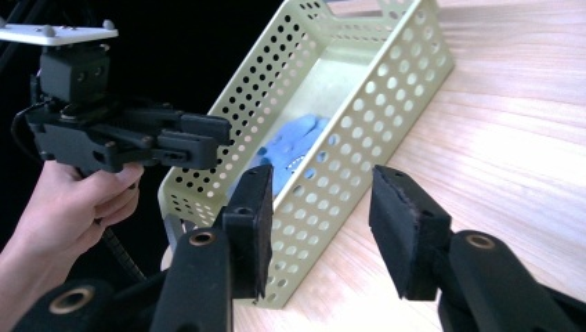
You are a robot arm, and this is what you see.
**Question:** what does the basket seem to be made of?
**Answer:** it looks like it's made of plastic.

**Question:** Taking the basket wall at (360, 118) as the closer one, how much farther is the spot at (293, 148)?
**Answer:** 0.108 m

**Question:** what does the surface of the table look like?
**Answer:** light wood grain

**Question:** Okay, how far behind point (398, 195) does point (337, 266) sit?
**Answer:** 0.165 m

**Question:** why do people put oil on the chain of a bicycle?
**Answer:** oil cuts down friction and helps keep the chain from rusting.

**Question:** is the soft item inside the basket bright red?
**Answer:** no, the soft item in the basket is blue.

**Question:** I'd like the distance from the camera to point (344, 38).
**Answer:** 0.350 m

